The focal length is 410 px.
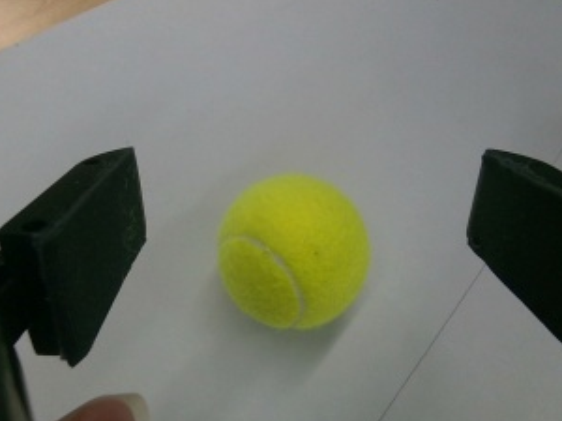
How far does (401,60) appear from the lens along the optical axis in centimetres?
29.9

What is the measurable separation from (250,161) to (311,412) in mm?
135

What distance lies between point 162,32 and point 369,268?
210 mm

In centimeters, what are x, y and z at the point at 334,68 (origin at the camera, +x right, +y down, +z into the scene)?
(3.7, -10.0, 28.4)

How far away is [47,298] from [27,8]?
32.6 centimetres

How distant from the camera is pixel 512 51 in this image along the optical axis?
326mm

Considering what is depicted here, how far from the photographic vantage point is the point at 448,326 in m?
0.21

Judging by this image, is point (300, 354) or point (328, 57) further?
point (328, 57)

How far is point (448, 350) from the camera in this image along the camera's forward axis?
0.665ft

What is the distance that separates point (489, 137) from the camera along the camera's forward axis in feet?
0.91

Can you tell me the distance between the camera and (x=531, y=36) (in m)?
0.34

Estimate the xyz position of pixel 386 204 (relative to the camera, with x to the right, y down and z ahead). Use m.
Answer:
(0.062, -0.003, 0.238)

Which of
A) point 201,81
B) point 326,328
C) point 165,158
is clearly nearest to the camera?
point 326,328

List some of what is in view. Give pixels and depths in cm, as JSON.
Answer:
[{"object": "tennis ball", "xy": [293, 251], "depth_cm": 15.0}]

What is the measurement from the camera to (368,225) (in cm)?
22.9

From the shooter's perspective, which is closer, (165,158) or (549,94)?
(165,158)

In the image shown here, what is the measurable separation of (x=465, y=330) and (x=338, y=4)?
25.6cm

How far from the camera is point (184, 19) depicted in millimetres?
286
